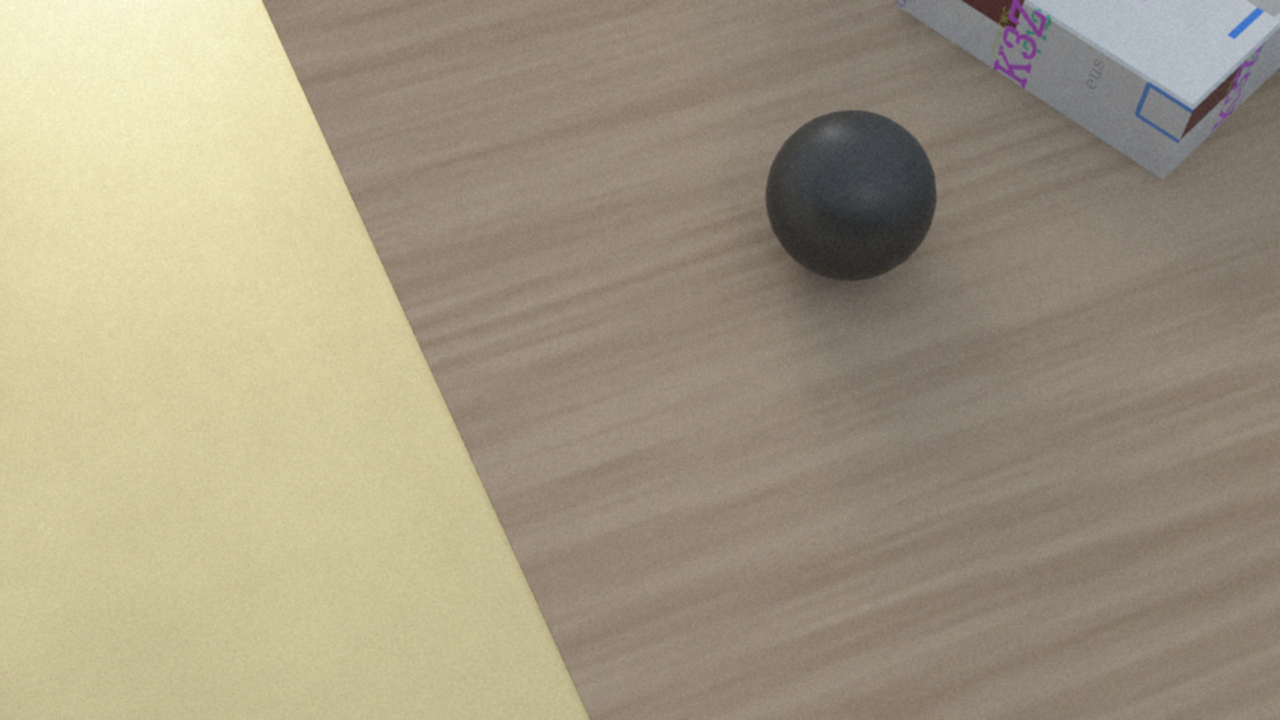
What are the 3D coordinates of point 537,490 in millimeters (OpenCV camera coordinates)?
(-22, 29, 424)

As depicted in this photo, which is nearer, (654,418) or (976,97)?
(654,418)

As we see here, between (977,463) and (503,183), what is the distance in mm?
134

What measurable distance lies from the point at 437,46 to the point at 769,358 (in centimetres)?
12.6

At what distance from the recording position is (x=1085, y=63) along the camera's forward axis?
482 mm

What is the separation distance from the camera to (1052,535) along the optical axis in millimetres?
425

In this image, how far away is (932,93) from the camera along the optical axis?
50.1 centimetres

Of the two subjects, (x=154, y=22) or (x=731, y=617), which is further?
(x=154, y=22)

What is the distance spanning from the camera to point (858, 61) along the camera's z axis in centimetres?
50.6

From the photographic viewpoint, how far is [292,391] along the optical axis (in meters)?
0.437

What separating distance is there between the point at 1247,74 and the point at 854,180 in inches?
4.86

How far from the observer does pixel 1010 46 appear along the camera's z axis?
0.497 metres

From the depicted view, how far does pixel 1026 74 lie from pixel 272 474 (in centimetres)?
21.9

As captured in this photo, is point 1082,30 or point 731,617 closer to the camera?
point 731,617

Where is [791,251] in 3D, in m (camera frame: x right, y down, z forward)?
(0.035, -0.025, 0.449)

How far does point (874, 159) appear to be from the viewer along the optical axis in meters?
0.434

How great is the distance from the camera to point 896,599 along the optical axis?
1.357 feet

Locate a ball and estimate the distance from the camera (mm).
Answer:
[851,195], 433 mm
